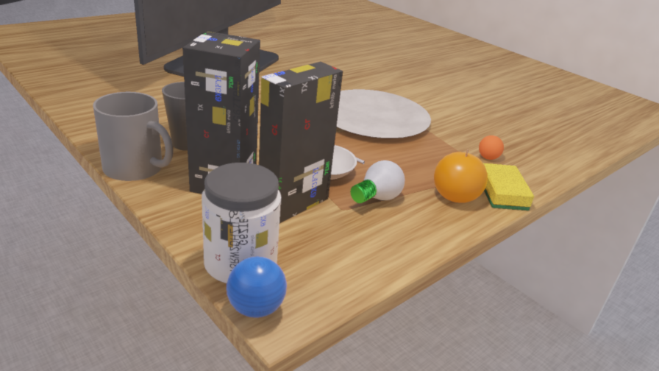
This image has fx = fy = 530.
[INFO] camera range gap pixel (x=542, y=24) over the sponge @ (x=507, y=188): 588 millimetres
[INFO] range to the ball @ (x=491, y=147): 860 millimetres
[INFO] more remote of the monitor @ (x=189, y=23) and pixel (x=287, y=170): The monitor @ (x=189, y=23)
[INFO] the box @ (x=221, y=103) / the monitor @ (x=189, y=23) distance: 405 millimetres
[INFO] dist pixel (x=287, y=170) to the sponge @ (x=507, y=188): 325 millimetres
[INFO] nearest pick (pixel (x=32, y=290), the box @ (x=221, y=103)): The box @ (x=221, y=103)
